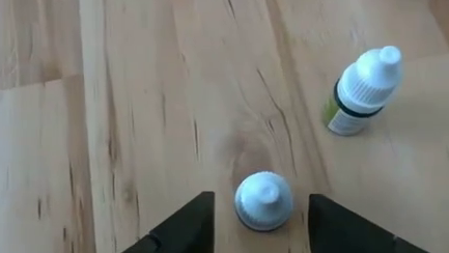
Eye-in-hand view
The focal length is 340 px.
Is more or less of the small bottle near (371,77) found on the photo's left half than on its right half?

less

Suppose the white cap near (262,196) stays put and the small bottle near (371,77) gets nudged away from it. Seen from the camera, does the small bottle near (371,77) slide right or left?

right

